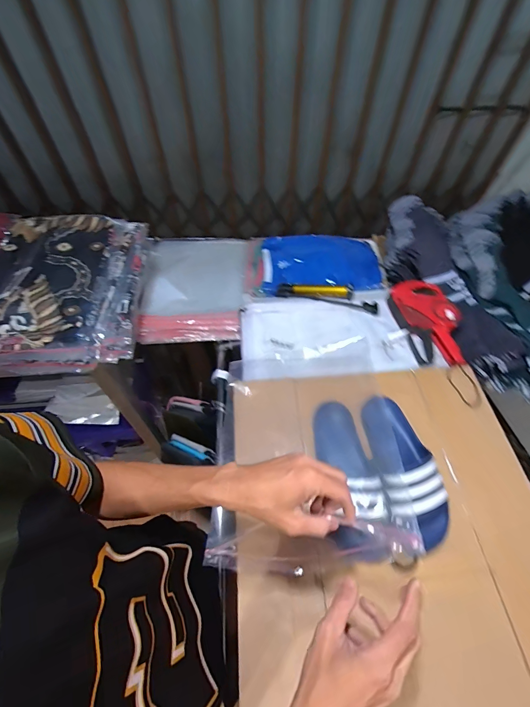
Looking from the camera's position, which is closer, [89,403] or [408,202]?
[89,403]

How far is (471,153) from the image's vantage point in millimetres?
1612

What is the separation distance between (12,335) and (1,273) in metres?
0.21

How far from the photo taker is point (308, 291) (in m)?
0.82

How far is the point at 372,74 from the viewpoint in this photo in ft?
4.59

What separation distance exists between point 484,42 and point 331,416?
5.593 feet

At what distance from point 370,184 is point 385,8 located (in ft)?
2.43

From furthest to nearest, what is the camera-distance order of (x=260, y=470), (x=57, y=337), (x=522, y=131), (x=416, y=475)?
(x=522, y=131), (x=57, y=337), (x=416, y=475), (x=260, y=470)

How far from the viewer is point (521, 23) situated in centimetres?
125.1

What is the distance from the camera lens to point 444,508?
53.0 centimetres

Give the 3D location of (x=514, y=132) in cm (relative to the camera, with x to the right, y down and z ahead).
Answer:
(118.0, -104.2, 153.6)

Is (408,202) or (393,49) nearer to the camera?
(408,202)

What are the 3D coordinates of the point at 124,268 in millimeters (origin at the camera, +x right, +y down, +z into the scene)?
(-319, -192, 737)

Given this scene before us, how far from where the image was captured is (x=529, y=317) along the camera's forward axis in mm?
837

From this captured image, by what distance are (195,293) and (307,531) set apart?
2.611ft

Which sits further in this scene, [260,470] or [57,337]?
[57,337]

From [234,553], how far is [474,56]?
1950 millimetres

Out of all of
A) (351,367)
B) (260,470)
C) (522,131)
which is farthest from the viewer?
(522,131)

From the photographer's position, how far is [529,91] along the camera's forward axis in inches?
55.87

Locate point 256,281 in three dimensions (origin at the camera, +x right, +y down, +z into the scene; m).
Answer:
(-0.026, -0.214, 0.970)

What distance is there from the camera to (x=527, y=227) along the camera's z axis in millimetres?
894

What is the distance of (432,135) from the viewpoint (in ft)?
5.10

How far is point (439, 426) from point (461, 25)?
5.252 ft
